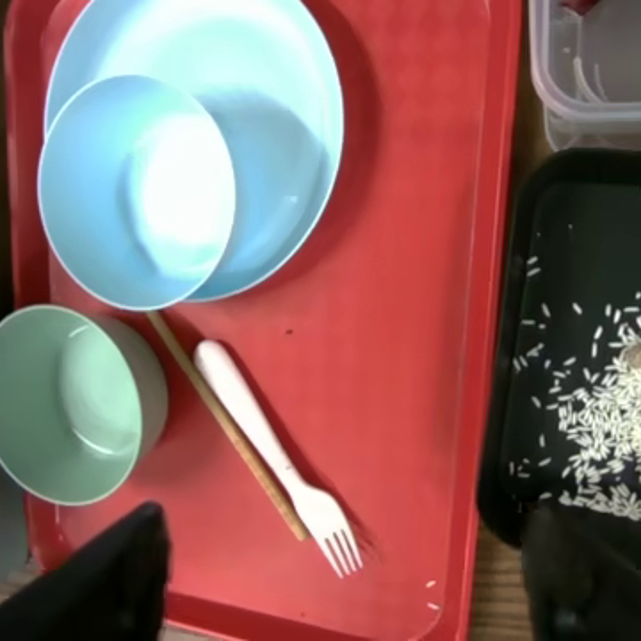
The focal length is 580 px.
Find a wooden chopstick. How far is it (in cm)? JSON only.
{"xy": [182, 358], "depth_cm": 34.8}
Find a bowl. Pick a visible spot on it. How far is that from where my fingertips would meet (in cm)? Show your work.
Where the fingertips would meet: pixel (344, 531), depth ~ 9.5 cm
Bowl: pixel (72, 394), depth ~ 38.1 cm
Ahead = object depth - fingertip depth = 38.1 - 9.5 = 28.6 cm
Right of the fingertips ~ -18.1 cm
Down from the fingertips ~ 1.5 cm
Distance = sqrt(ahead**2 + right**2 + down**2) = sqrt(28.6**2 + (-18.1)**2 + 1.5**2) = 33.9 cm
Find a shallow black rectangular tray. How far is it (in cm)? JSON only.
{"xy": [602, 250], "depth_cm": 28.1}
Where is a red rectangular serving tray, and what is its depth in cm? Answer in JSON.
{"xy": [357, 337], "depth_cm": 32.2}
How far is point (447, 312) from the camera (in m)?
0.31
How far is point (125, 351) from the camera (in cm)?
31.8
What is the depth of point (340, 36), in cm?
30.2
